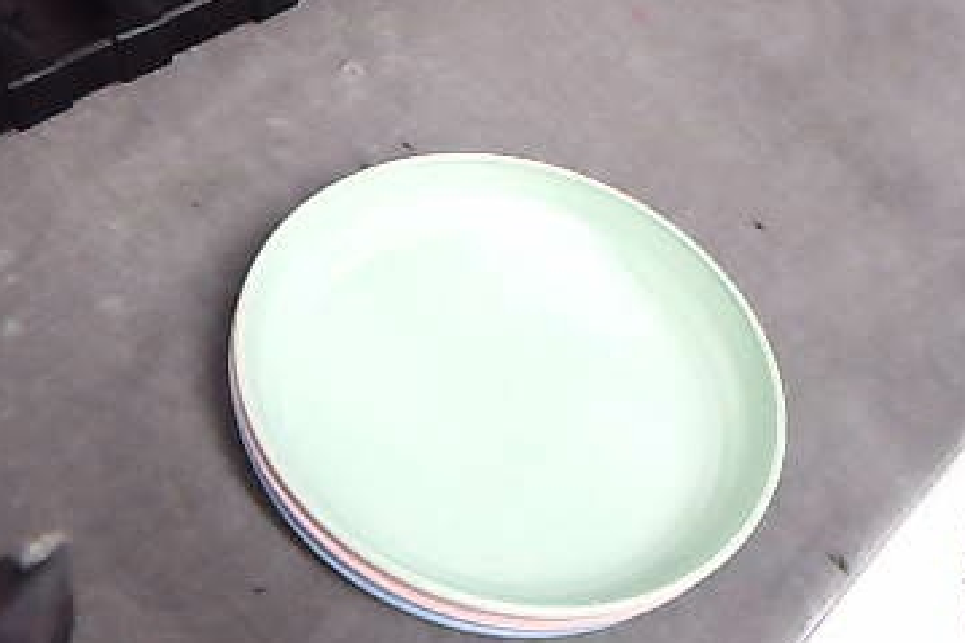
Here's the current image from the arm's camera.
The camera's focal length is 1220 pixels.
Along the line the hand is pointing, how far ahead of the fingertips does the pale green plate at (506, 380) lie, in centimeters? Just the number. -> 32
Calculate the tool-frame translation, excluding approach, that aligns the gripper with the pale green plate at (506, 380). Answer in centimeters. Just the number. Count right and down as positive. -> [-1, 13]
